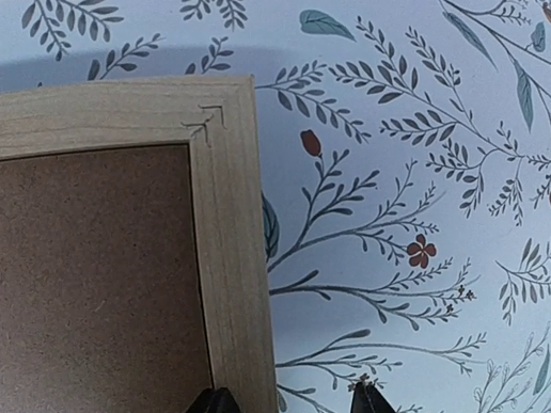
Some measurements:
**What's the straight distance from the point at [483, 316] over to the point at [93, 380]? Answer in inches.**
6.6 inches

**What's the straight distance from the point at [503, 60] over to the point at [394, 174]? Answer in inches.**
4.0 inches

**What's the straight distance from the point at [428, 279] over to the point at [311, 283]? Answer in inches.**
2.1 inches

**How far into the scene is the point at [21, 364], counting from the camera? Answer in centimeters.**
8.2 centimeters

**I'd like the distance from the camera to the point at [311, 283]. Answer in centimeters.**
12.7 centimeters

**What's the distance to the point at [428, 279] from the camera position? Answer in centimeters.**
14.2 centimeters

